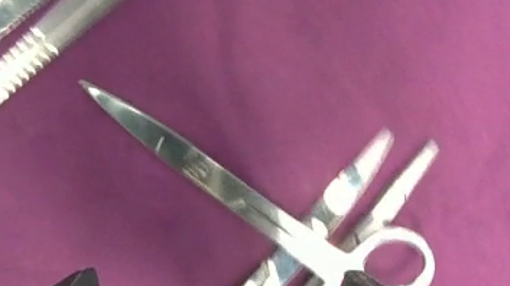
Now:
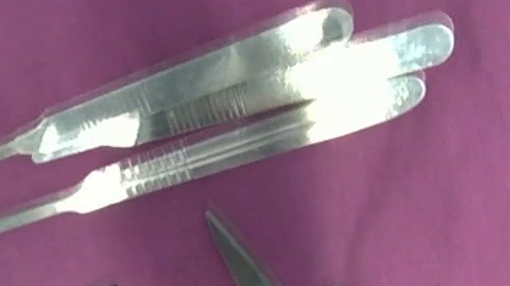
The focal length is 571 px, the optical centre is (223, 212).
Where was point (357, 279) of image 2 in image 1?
[243, 93]
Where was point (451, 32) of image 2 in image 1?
out of view
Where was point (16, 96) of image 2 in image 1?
out of view
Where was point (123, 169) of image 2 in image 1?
out of view
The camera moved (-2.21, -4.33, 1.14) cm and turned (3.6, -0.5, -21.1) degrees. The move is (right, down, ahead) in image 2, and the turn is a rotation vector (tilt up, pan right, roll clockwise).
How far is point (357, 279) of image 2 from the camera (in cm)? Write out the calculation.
Same point in image 1: (243, 93)
Lens distortion: small
Without the rotation = (243, 93) rotated by (-3.6, 0.5, 21.1) degrees = (282, 145)
Parallax in y = 145 - 279 = -134 px
Pixels from centre = 145 - 212 = -67 px
Depth = (focal length * move down - pixels from centre * move ahead) / parallax = (571 * (-4.33) - (-67) * 1.14) / (-134) = (-2472.43 - (-76.38)) / (-134) = -2396.05 / (-134) = 17.9 cm
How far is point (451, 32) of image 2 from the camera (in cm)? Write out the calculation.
Same point in image 1: out of view, so can't triangulate
Depth: about 15.3 cm
